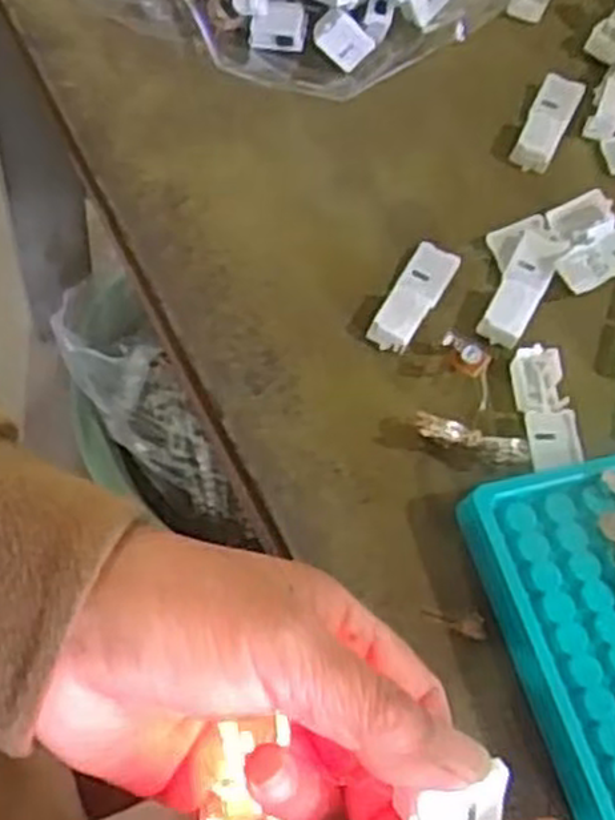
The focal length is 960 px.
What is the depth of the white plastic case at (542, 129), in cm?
45.1
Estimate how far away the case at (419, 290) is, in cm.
40.7
